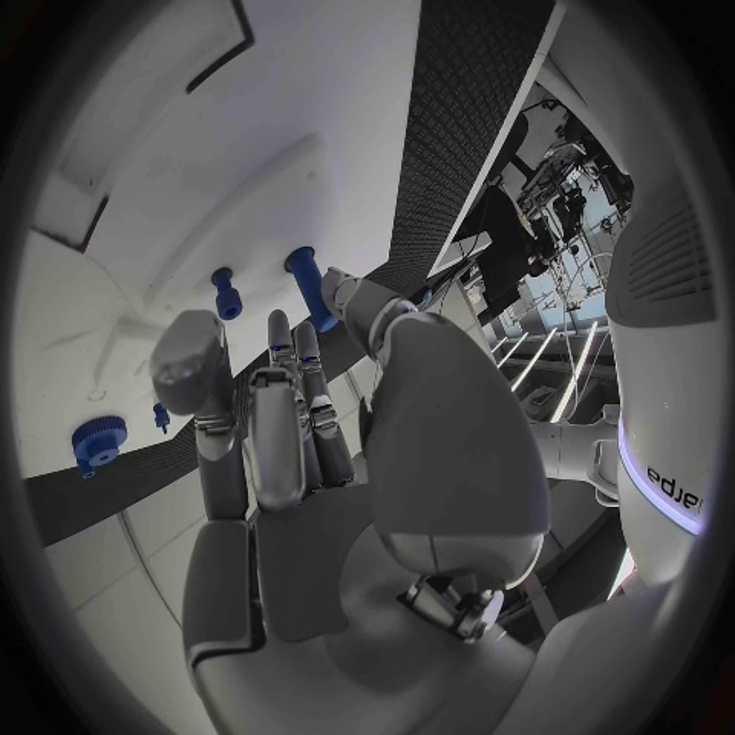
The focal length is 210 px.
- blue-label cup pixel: not found
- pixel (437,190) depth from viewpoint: 16 centimeters
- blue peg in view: yep
